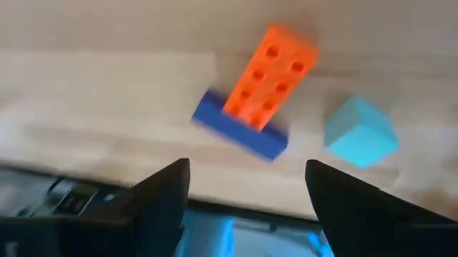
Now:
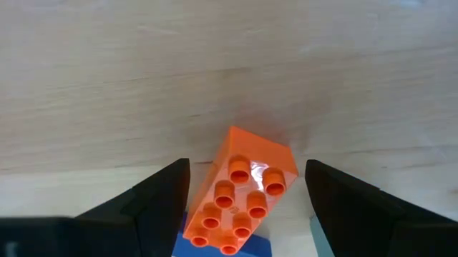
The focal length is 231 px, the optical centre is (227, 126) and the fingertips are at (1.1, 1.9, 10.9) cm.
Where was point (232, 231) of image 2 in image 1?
[260, 104]
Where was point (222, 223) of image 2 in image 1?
[253, 96]
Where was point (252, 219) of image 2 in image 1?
[277, 93]
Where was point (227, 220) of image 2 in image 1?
[258, 93]
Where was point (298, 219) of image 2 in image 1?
[314, 117]
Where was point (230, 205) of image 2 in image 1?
[262, 76]
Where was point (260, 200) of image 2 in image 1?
[284, 76]
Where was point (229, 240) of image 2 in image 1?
[257, 112]
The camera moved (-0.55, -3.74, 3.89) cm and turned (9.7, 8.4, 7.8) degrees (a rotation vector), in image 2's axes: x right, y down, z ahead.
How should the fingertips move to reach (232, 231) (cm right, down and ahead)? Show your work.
In image 1: (260, 104)
Lens distortion: small
With the camera's turn undone = (260, 104) rotated by (-9.7, -8.4, -7.8) degrees = (225, 141)
Shift in y = 141 - 231 = -90 px
Pixels from centre = 141 - 126 = 15 px
Depth = (focal length * move down - pixels from centre * move ahead) / shift = (231 * (-3.74) - 15 * 3.89) / (-90) = (-863.94 - 58.35) / (-90) = -922.29 / (-90) = 10.2 cm
Right of the camera = (x - centre x) * depth / focal length = (232 - 227) * 10.2 / 231 = 0.2 cm
Down from the camera = (y - centre y) * depth / focal length = (231 - 126) * 10.2 / 231 = 4.6 cm
From the fingertips = (right, down, depth) - fingertips = (0.2, 4.6, 10.2) - (1.1, 1.9, 10.9) = (-0.9, 2.7, -0.7) cm
Between the fingers? no
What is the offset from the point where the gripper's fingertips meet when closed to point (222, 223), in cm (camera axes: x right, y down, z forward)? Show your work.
In image 1: (253, 96)
Lens distortion: small
With the camera's turn undone = (253, 96) rotated by (-9.7, -8.4, -7.8) degrees = (217, 134)
Shift in y = 134 - 223 = -89 px
Pixels from centre = 134 - 126 = 8 px
Depth = (focal length * move down - pixels from centre * move ahead) / shift = (231 * (-3.74) - 8 * 3.89) / (-89) = (-863.94 - 31.12) / (-89) = -895.06 / (-89) = 10.1 cm
Right of the camera = (x - centre x) * depth / focal length = (222 - 227) * 10.1 / 231 = -0.2 cm
Down from the camera = (y - centre y) * depth / focal length = (223 - 126) * 10.1 / 231 = 4.2 cm
From the fingertips = (right, down, depth) - fingertips = (-0.2, 4.2, 10.1) - (1.1, 1.9, 10.9) = (-1.3, 2.3, -0.8) cm
Between the fingers? no
